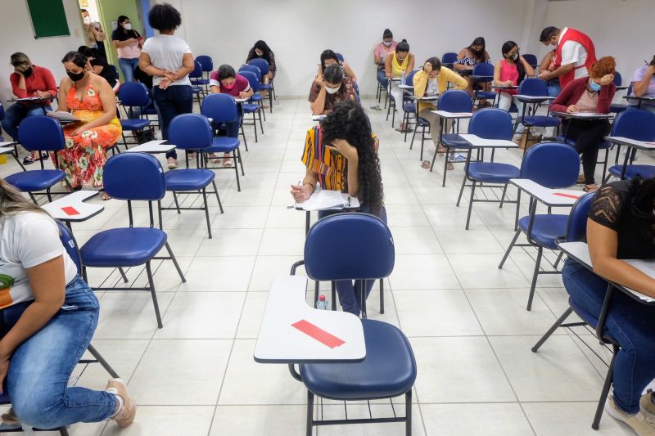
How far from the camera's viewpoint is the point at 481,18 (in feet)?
30.7

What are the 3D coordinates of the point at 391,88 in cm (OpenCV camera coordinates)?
(113, -228, 727)

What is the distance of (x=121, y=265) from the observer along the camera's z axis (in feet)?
7.45

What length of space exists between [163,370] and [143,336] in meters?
0.34

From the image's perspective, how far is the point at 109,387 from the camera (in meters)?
1.84

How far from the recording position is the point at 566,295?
2777mm

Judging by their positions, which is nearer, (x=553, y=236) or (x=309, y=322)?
(x=309, y=322)

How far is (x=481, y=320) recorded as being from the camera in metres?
2.55

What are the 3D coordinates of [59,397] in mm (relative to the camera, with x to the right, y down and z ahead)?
(-968, 650, 1487)

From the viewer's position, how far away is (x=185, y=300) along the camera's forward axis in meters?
2.76

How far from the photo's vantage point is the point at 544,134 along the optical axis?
6281mm

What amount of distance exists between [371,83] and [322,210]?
26.9ft

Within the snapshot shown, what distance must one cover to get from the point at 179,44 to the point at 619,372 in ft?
15.6

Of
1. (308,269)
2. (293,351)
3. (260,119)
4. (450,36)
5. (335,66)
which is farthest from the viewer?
(450,36)

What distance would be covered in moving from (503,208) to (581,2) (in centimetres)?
565

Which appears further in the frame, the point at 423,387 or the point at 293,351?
the point at 423,387

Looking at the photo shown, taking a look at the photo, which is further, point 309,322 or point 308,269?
point 308,269

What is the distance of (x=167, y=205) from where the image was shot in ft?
13.8

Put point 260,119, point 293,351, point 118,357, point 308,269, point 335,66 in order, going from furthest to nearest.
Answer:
point 260,119 → point 335,66 → point 118,357 → point 308,269 → point 293,351

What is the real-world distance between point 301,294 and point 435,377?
39.6 inches

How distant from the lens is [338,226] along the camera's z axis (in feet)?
5.79

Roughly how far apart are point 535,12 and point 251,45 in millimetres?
6309

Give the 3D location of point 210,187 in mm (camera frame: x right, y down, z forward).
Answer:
(-1304, -338, 4605)
